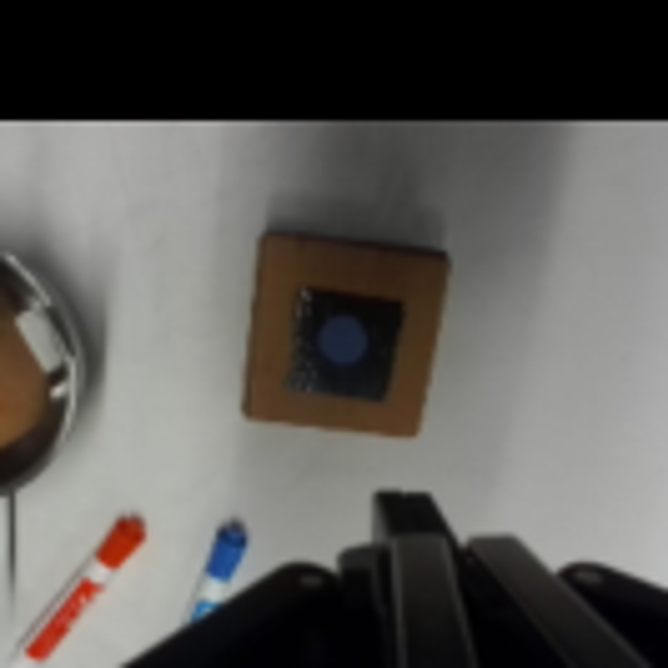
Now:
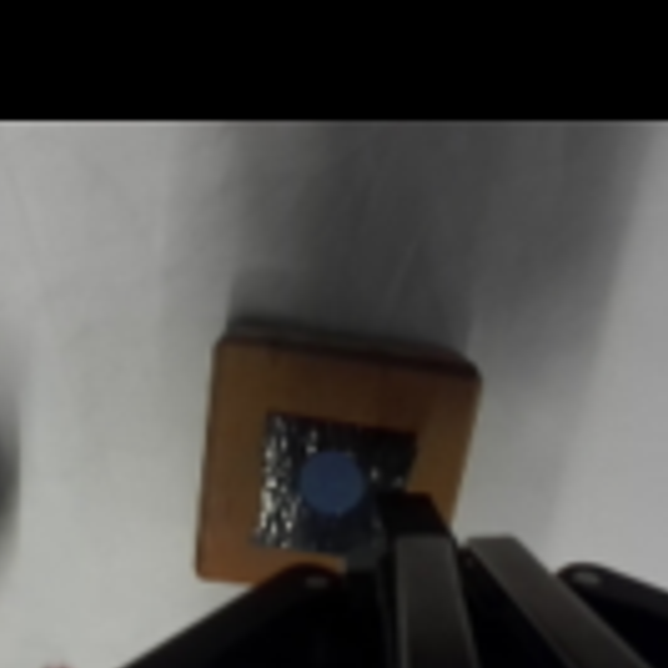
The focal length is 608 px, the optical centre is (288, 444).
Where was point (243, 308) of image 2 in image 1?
[277, 216]
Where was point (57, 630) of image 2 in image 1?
[132, 480]
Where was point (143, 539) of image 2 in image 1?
[199, 405]
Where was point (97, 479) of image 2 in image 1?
[165, 356]
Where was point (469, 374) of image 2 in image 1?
[441, 256]
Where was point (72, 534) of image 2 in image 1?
[145, 401]
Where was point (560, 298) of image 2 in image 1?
[512, 210]
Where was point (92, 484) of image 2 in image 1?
[161, 361]
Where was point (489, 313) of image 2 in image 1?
[459, 222]
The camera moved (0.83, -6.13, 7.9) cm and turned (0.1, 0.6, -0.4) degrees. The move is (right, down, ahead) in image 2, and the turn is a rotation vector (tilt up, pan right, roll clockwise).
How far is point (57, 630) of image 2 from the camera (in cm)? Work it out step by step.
In image 1: (132, 480)
Lens distortion: small
Corrected for the turn = (132, 480) rotated by (-0.1, -0.6, 0.4) degrees = (125, 480)
Disparity in y = 480 - 630 = -150 px
Pixels from centre = 480 - 444 = 36 px
Depth = (focal length × move down - pixels from centre × move ahead) / disparity = (608 × (-6.13) - 36 × 7.9) / (-150) = (-3727.04 - 284.4) / (-150) = -4011.44 / (-150) = 26.7 cm
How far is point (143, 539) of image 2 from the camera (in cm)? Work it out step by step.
In image 1: (199, 405)
Lens distortion: small
Corrected for the turn = (199, 405) rotated by (-0.1, -0.6, 0.4) degrees = (193, 405)
Disparity in y = 405 - 539 = -134 px
Pixels from centre = 405 - 444 = -39 px
Depth = (focal length × move down - pixels from centre × move ahead) / disparity = (608 × (-6.13) - (-39) × 7.9) / (-134) = (-3727.04 - (-308.1)) / (-134) = -3418.94 / (-134) = 25.5 cm
